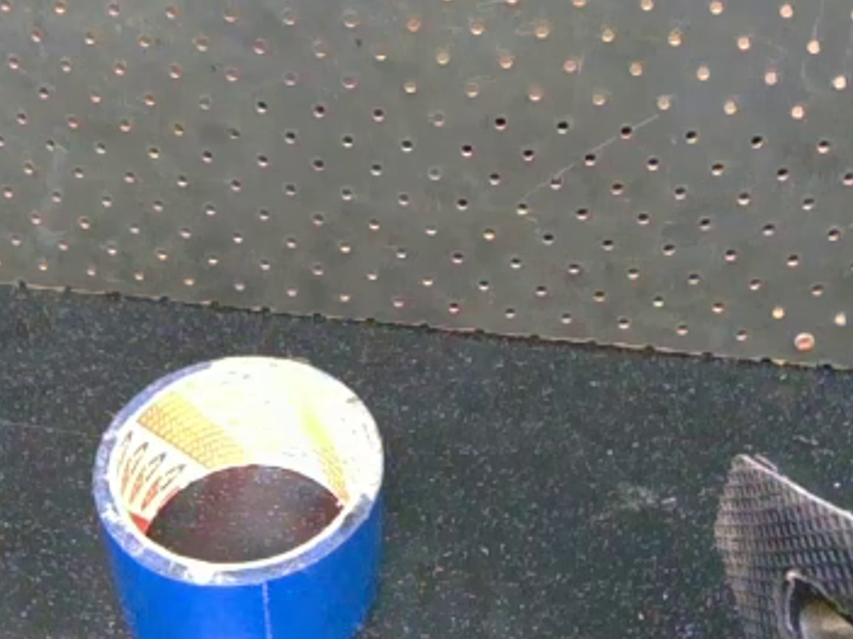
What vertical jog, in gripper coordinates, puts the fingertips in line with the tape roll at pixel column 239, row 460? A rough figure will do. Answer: Down by 14cm.
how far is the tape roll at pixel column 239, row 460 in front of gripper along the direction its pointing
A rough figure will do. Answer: 14cm.
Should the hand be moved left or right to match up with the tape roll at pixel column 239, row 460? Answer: Left.
